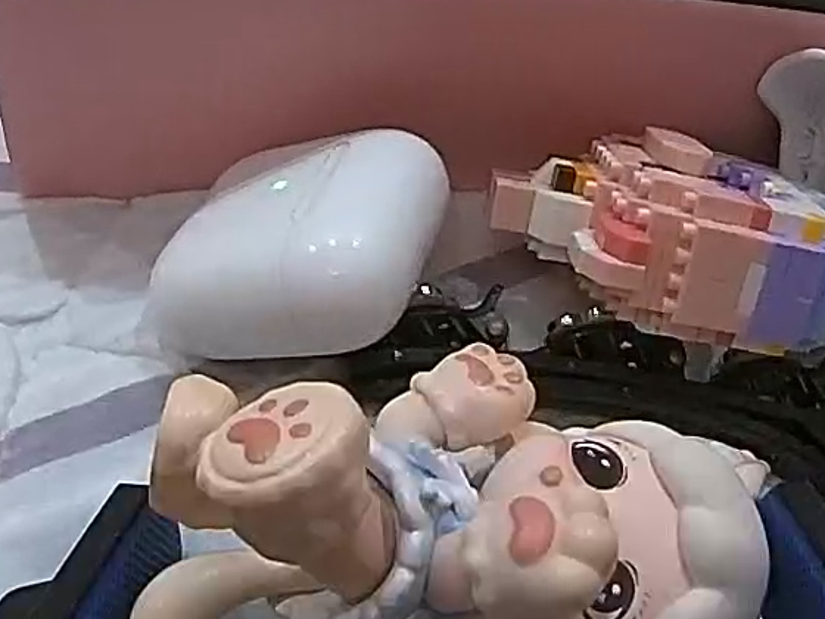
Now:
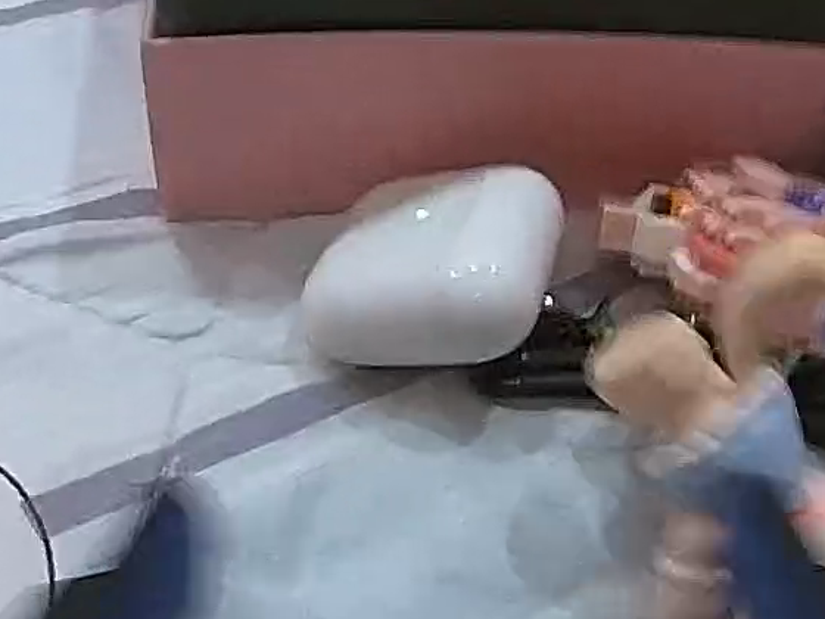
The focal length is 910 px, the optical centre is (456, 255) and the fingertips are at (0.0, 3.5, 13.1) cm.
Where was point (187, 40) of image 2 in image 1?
out of view
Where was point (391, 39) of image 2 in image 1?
out of view
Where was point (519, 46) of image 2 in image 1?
out of view
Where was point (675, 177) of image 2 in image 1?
[581, 151]
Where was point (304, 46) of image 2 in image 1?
out of view
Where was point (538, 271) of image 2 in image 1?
[411, 251]
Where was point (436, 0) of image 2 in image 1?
out of view
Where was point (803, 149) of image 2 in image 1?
[734, 127]
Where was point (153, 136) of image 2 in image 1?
out of view
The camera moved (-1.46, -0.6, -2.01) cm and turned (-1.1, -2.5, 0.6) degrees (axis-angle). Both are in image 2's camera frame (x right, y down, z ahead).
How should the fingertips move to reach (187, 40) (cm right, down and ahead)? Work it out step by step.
Match in image 1: out of view, so can't triangulate
Depth by eye ≈ 14.3 cm
Right of the camera ≈ -4.4 cm
Down from the camera ≈ -3.5 cm
Offset = (right, down, depth) − fingertips = (-4.4, -3.5, 14.3) − (0.0, 3.5, 13.1) = (-4.4, -7.0, 1.2) cm
If I closed now, would that point be between the fingertips? no
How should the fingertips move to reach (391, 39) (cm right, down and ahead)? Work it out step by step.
Match in image 1: out of view, so can't triangulate
Depth by eye ≈ 15.1 cm
Right of the camera = (x − centre x) × depth ÷ focal length = (391 − 456) × 15.1 ÷ 910 = -1.1 cm
Down from the camera = (y − centre y) × depth ÷ focal length = (39 − 255) × 15.1 ÷ 910 = -3.6 cm
Offset = (right, down, depth) − fingertips = (-1.1, -3.6, 15.1) − (0.0, 3.5, 13.1) = (-1.1, -7.1, 2.0) cm
If I closed now, would that point be between the fingertips? no
